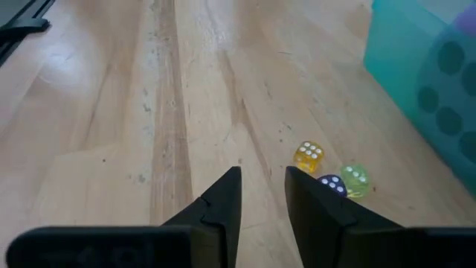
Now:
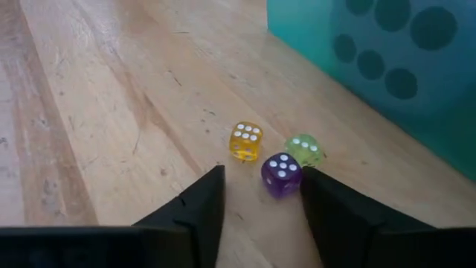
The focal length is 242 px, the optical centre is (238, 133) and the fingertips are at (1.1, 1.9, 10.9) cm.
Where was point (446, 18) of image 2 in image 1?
out of view
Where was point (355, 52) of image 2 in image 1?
[437, 105]
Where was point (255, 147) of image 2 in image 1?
[313, 164]
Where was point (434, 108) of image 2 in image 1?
out of view
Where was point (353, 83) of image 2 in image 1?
[430, 133]
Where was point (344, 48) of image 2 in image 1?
[428, 99]
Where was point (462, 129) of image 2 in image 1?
out of view
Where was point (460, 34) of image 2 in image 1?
out of view
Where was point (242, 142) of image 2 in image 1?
[304, 156]
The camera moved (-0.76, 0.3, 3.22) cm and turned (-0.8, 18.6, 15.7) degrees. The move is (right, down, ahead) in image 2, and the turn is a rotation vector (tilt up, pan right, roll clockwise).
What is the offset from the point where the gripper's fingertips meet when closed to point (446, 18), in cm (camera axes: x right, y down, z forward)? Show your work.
Match in image 1: out of view, so can't triangulate
Depth ≈ 9.1 cm
Right of the camera ≈ 8.0 cm
Down from the camera ≈ -4.4 cm
Offset = (right, down, depth) - fingertips = (8.0, -4.4, 9.1) - (1.1, 1.9, 10.9) = (6.9, -6.3, -1.8) cm
Would the fingertips close on that exact spot? no
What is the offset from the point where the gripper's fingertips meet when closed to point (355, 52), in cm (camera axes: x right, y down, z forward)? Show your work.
Match in image 1: (437, 105)
Lens distortion: small
With the camera's turn undone = (437, 105) rotated by (0.8, -18.6, -15.7) degrees = (319, 72)
Shift in x = 319 - 355 = -36 px
Pixels from centre = 319 - 238 = 81 px
Depth = (focal length · move right - pixels from centre · move ahead) / shift = (242 · (-0.76) - 81 · 3.22) / (-36) = (-183.92 - 260.82) / (-36) = -444.74 / (-36) = 12.4 cm
Right of the camera = (x - centre x) · depth / focal length = (355 - 238) · 12.4 / 242 = 6.0 cm
Down from the camera = (y - centre y) · depth / focal length = (52 - 133) · 12.4 / 242 = -4.2 cm
Offset = (right, down, depth) - fingertips = (6.0, -4.2, 12.4) - (1.1, 1.9, 10.9) = (4.9, -6.1, 1.5) cm
Would the fingertips close on that exact spot? no
